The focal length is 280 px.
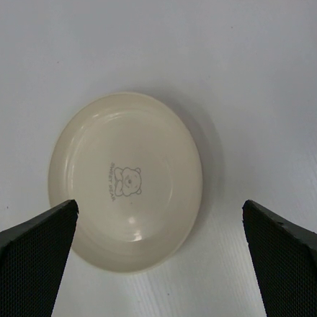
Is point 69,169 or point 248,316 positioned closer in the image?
point 248,316

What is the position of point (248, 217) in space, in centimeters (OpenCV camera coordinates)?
(4.5, 2.9, 13.7)

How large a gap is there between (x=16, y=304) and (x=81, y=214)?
263 mm

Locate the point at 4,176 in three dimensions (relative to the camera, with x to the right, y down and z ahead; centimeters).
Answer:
(-22.9, 2.6, 42.1)

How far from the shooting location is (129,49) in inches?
13.48

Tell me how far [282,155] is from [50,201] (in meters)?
0.27

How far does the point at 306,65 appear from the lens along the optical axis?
258 mm

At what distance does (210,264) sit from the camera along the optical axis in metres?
0.28

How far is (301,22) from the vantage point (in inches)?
10.32

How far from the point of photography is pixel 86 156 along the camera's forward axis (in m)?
0.35

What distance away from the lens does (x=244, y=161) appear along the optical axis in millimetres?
275

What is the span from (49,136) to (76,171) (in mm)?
74

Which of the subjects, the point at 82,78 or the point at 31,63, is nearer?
the point at 82,78

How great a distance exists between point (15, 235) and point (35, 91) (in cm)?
35.6

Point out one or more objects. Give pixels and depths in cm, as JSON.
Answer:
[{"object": "plate", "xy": [172, 135], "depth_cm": 29.9}]

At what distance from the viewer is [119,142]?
33.1 cm

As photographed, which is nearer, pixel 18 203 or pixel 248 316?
pixel 248 316

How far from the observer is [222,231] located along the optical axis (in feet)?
0.91
